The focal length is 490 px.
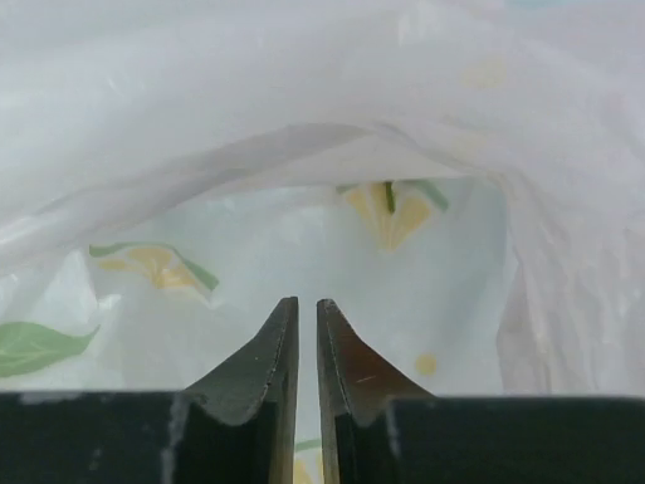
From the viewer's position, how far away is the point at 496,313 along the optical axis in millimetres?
255

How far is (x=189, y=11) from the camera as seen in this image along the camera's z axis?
227 millimetres

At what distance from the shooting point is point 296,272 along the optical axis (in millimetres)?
237

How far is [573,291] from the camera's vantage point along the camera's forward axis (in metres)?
0.251

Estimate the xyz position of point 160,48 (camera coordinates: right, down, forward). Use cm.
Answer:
(-7.2, -8.6, 21.7)

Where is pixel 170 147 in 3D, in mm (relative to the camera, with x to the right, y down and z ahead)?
(-69, -43, 222)

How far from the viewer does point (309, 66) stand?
0.746ft

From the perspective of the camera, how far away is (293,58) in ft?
0.737

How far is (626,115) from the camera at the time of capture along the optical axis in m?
0.234

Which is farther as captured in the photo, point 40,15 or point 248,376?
point 40,15

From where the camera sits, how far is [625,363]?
0.246 metres

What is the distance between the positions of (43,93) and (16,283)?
0.085 m

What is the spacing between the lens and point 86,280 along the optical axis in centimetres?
22.3

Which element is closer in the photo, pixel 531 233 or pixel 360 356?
pixel 360 356

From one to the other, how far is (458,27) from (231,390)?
0.209m

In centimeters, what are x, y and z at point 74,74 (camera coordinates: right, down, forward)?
(-10.9, -7.4, 21.4)

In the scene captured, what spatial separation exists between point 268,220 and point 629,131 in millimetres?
177

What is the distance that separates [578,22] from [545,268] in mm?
121

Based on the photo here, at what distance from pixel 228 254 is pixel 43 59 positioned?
0.120 metres

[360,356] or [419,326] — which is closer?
[360,356]

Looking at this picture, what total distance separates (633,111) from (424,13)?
10.9cm
